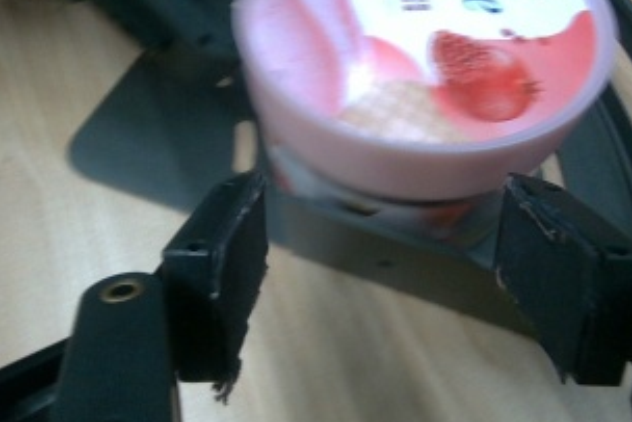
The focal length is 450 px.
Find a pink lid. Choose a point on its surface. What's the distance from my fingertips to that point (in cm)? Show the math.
Where the fingertips would meet: at (373, 212), depth ≈ 11.2 cm
Pink lid: at (425, 44), depth ≈ 11.0 cm
Forward = object depth - fingertip depth = 11.0 - 11.2 = -0.2 cm
Right of the fingertips ≈ 1.2 cm
Down from the fingertips ≈ -4.1 cm
Straight-line distance = √(forward² + right² + down²) = √((-0.2)² + 1.2² + (-4.1)²) = 4.3 cm
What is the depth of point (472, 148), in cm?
9.7
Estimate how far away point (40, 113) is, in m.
0.189
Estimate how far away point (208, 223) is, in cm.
7.8
